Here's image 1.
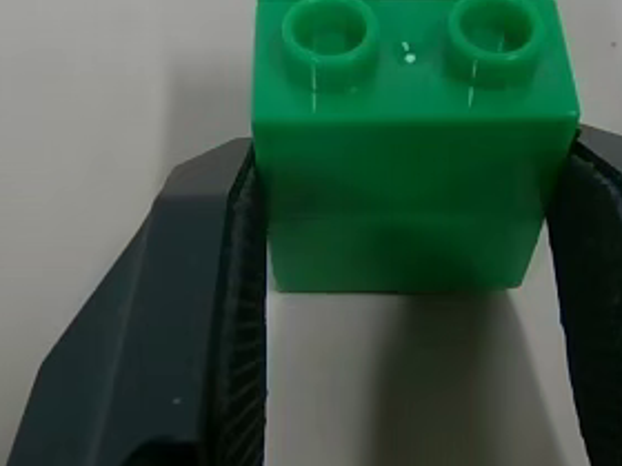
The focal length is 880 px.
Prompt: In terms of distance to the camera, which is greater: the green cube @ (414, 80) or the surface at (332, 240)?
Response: surface at (332, 240)

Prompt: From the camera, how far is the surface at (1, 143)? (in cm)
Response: 12.2

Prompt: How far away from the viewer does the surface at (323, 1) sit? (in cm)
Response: 8.7

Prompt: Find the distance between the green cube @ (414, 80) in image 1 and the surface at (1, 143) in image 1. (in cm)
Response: 6.4

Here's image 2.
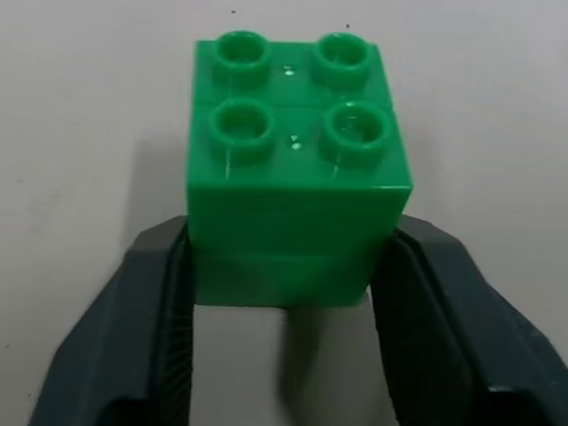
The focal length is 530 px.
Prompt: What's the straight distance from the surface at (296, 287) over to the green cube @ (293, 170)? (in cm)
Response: 2.8

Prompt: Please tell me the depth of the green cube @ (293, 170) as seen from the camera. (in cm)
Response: 8.1

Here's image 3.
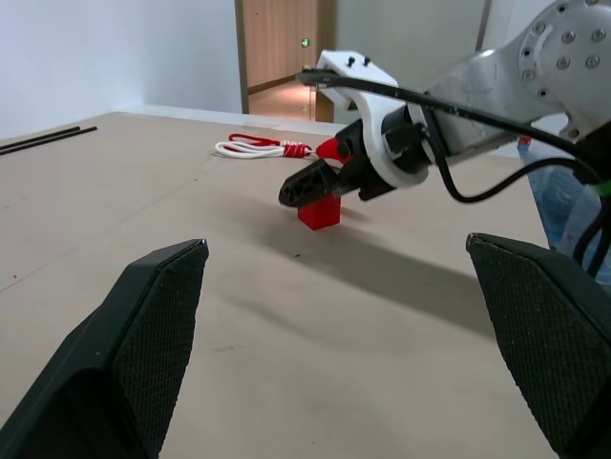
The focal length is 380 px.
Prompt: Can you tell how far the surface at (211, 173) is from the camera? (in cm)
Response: 48.4

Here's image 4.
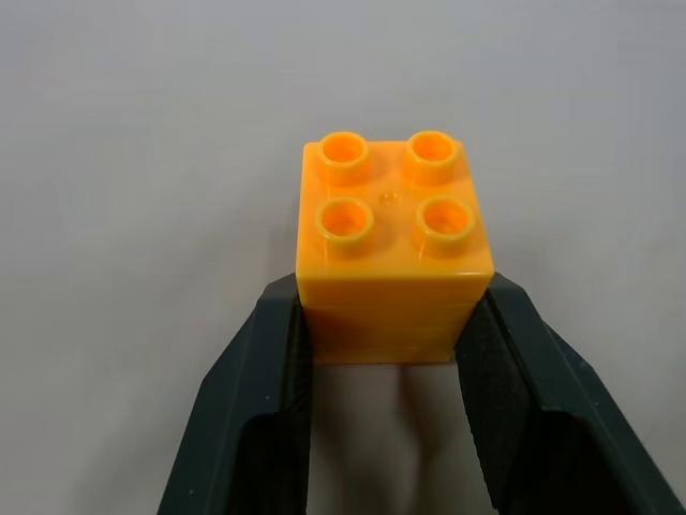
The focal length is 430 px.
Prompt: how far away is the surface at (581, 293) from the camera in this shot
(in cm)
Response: 10.6

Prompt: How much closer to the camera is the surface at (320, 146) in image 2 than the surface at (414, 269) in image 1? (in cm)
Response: 2.0

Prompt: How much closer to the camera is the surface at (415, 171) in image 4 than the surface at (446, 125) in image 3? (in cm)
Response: 16.7

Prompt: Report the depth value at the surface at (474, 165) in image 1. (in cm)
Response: 9.1

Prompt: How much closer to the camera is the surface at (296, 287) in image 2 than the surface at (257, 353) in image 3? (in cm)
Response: 12.0

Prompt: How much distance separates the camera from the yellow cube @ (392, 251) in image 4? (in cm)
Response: 7.3

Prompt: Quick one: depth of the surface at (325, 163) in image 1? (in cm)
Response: 9.1

